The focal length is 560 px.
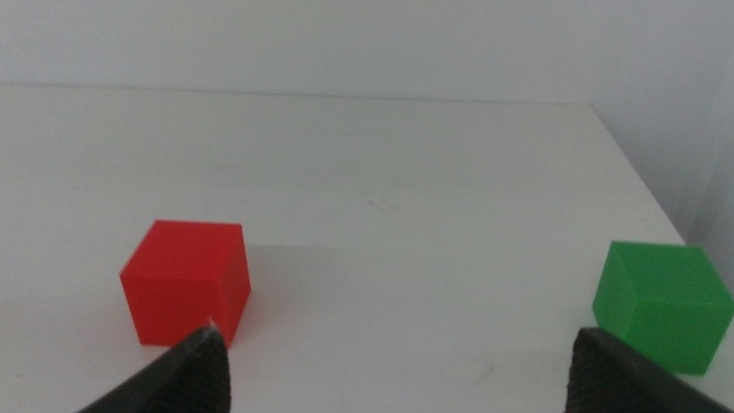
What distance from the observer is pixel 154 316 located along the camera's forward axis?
0.30 meters

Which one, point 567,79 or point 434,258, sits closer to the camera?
point 434,258

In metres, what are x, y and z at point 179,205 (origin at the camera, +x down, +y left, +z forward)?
(0.000, 0.143, 0.433)

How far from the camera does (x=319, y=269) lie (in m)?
0.38

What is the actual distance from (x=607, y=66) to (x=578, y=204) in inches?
8.79

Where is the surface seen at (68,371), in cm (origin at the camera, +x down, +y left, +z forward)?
(8.7, 15.7, 30.0)

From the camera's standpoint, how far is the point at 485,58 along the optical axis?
0.60 meters

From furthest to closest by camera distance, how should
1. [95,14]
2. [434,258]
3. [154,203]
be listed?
[95,14] → [154,203] → [434,258]

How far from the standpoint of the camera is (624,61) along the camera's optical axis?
59.8 cm

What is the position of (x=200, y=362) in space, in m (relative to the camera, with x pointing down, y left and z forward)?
(0.028, 0.029, 0.100)

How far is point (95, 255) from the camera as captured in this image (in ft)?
1.24

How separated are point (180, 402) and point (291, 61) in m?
0.56

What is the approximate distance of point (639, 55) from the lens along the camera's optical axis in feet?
1.95

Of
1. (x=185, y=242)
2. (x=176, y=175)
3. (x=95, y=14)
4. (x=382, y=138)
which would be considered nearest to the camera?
(x=185, y=242)

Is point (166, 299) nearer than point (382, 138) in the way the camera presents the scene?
Yes

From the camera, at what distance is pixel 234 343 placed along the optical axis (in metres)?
0.32

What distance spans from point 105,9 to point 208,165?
23.4cm

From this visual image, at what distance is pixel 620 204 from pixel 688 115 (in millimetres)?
244

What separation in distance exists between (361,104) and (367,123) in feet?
0.14

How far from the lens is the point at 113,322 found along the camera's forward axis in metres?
0.33

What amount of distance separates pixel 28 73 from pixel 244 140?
0.29 meters

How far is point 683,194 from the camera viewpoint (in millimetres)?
684

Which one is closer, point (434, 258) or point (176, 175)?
point (434, 258)
